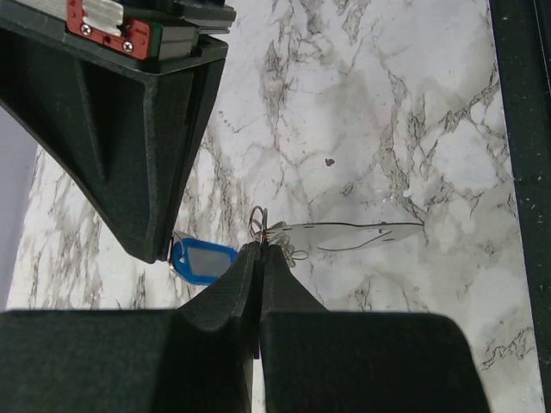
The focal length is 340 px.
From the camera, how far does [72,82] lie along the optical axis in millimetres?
100

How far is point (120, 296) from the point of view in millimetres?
415

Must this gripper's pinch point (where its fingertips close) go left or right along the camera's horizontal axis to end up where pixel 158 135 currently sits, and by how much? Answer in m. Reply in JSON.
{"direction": "left", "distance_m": 0.027}

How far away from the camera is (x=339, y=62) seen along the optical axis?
33.1 centimetres

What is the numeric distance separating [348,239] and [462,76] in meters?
0.163

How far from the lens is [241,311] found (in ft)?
0.263

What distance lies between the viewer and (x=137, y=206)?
0.121 metres

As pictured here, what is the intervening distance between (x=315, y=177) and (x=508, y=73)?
0.566ft

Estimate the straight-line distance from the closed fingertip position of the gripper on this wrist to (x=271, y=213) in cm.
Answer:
18.4

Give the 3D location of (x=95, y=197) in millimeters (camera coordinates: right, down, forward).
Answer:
(-69, -5, 125)

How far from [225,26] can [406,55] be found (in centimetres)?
23.1

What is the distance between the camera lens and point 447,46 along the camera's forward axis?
28.3 cm

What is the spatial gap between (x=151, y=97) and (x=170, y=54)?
12 mm

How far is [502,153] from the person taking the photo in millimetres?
246

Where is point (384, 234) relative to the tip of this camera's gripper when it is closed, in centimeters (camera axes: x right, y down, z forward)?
(9.4, 0.1, 12.7)

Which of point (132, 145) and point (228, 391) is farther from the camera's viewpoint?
point (132, 145)

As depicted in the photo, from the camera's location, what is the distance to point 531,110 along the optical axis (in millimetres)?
246

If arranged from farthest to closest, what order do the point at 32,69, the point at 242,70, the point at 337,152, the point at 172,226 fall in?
the point at 242,70 → the point at 337,152 → the point at 172,226 → the point at 32,69

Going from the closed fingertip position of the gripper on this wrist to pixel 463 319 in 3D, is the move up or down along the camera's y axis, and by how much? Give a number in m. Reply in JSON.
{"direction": "down", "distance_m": 0.058}

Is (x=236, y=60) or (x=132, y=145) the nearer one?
(x=132, y=145)

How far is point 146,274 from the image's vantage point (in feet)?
1.314

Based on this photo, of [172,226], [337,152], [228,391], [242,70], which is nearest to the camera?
[228,391]

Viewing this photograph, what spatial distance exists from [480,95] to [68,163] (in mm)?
284

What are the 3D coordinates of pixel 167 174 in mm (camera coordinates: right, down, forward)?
(-37, -12, 112)

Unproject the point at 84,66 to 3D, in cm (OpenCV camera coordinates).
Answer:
(-5.2, -3.8, 8.9)

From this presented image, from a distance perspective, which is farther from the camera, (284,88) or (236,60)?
(236,60)

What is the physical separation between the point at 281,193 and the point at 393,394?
30.5 centimetres
